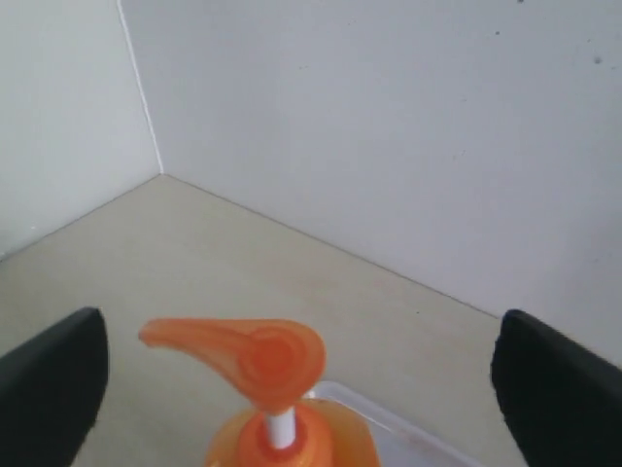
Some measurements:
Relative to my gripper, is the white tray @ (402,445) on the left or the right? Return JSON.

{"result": "right"}

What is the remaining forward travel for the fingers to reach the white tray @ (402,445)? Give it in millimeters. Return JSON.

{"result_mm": 203}

